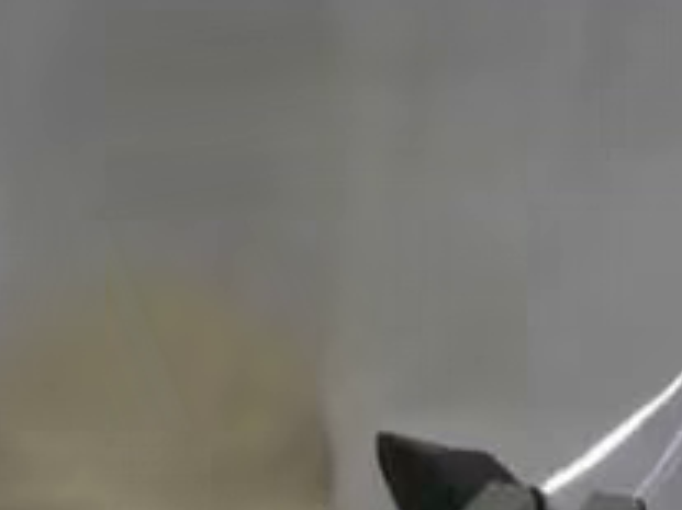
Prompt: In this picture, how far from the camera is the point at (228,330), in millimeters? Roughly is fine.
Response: Maybe 257mm.

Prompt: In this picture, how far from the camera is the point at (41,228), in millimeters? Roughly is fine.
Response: Maybe 224mm.

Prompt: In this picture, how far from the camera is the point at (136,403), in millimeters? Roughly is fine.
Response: Maybe 255mm.

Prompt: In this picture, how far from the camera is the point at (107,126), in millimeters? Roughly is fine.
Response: Maybe 227mm.

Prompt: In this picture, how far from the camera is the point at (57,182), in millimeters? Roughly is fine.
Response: Maybe 225mm.

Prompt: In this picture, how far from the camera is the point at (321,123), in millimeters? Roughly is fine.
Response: Maybe 242mm.

